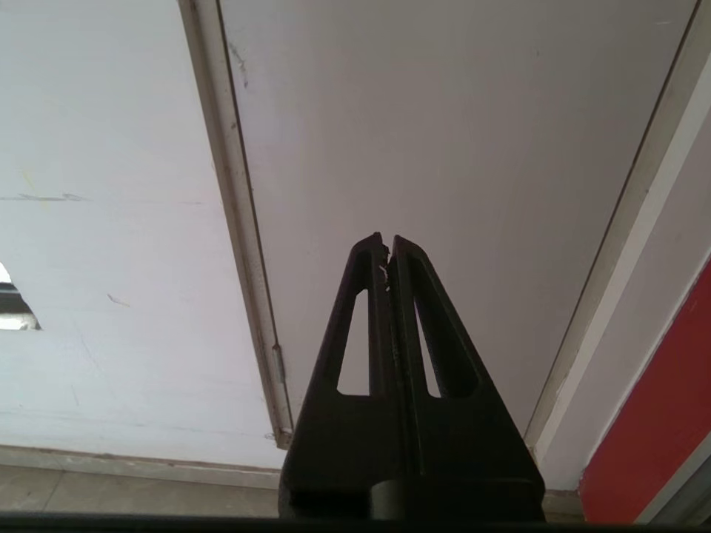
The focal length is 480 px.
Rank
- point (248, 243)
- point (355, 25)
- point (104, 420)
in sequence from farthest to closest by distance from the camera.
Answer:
1. point (104, 420)
2. point (248, 243)
3. point (355, 25)

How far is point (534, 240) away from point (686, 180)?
0.195 metres

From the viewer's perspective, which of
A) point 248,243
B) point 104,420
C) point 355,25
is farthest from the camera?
point 104,420

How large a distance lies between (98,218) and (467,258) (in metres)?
0.561

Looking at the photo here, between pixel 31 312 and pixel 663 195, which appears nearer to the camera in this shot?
pixel 663 195

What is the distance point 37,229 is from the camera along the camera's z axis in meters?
0.736

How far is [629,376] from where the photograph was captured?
817 mm

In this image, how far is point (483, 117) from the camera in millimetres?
609

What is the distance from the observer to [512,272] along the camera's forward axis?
0.745 m

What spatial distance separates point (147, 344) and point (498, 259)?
627mm

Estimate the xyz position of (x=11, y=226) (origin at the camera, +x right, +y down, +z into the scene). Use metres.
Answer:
(-0.541, -0.062, 0.739)

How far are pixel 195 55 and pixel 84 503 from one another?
3.332ft

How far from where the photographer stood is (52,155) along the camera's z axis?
660 mm

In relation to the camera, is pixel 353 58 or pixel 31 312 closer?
pixel 353 58

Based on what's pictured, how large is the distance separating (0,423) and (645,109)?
53.72 inches

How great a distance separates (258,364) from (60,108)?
1.625 ft

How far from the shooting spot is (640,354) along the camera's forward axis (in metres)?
0.783

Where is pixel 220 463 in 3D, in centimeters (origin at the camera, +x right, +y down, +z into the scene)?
(-30.3, 44.0, 105.9)

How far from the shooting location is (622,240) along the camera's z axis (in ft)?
2.264

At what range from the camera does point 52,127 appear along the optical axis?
25.09 inches

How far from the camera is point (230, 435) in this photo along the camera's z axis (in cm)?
99.7

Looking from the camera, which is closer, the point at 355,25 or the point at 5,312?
the point at 355,25

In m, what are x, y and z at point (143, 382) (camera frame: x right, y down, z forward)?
(-0.415, 0.227, 0.924)
